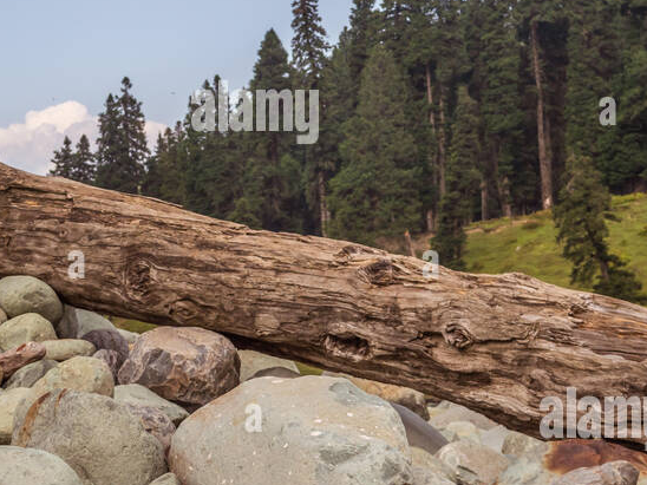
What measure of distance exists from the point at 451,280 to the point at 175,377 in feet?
10.2

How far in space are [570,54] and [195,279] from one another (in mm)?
69863

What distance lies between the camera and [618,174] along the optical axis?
72.6m

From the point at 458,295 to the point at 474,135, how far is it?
191ft

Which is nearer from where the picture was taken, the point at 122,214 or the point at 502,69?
the point at 122,214

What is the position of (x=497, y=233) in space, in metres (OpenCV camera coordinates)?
(11.48, -0.70, 67.22)

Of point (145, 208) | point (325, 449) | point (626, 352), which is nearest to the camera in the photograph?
point (325, 449)

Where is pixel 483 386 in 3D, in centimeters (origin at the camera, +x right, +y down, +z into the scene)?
(163, 147, 1053)

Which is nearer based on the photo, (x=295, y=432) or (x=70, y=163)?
(x=295, y=432)

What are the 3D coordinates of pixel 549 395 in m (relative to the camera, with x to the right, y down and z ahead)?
(2.25, 1.52, 10.33)

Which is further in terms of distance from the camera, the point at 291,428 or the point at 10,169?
the point at 10,169

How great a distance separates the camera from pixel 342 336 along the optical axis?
10.9m

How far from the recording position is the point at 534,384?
10.4 meters

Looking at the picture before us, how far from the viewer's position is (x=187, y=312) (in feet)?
37.8

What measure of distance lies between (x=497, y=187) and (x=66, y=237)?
220ft

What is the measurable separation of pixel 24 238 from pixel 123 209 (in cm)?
139

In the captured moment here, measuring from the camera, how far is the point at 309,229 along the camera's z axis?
2851 inches

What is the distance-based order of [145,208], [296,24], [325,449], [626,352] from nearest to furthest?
[325,449] → [626,352] → [145,208] → [296,24]

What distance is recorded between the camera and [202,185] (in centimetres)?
6637

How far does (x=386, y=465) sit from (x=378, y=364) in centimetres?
462

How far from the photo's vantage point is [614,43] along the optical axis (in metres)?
79.4

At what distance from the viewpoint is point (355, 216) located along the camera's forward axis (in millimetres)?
56935

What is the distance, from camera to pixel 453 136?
216 feet
